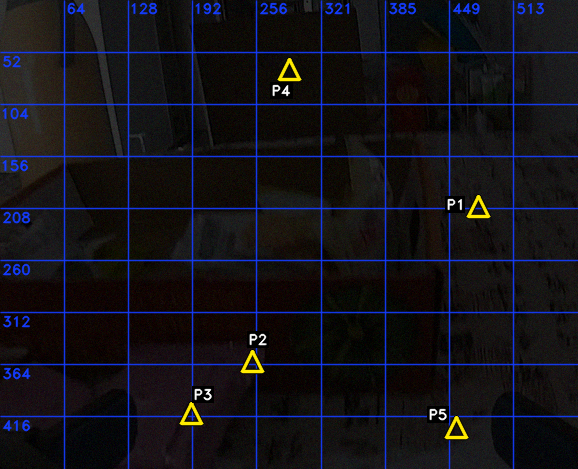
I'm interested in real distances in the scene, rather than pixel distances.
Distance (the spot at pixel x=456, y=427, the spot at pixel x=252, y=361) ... 99 millimetres
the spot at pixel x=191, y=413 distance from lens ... 208 millimetres
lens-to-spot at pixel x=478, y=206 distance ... 465 millimetres
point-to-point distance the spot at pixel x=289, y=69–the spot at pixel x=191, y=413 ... 1126 millimetres
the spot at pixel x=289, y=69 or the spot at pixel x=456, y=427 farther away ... the spot at pixel x=289, y=69
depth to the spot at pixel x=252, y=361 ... 245 millimetres
